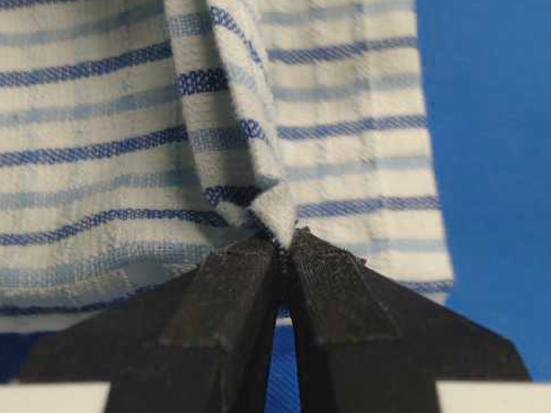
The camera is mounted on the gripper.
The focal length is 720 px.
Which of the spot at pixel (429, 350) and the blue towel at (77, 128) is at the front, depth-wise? the spot at pixel (429, 350)
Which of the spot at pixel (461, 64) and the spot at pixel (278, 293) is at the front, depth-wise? the spot at pixel (278, 293)
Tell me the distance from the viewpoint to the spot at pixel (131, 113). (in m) about 0.185m
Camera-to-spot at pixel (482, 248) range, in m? about 0.193m
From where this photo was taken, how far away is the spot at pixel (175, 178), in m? about 0.176m
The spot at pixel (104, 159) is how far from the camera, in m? about 0.182m
